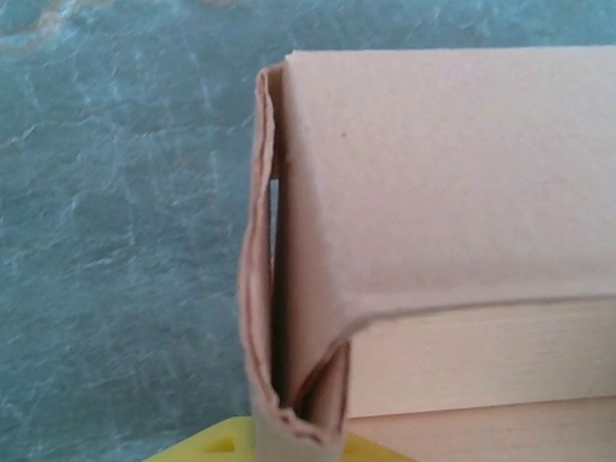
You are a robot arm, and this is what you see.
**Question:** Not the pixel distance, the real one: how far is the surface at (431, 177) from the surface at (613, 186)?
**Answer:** I get 1.0 inches.

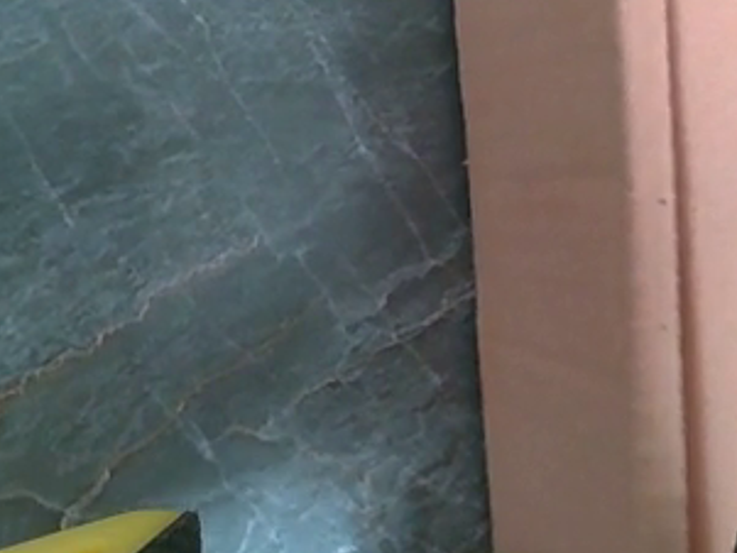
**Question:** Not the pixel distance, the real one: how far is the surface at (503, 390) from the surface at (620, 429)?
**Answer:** I get 1.1 inches.

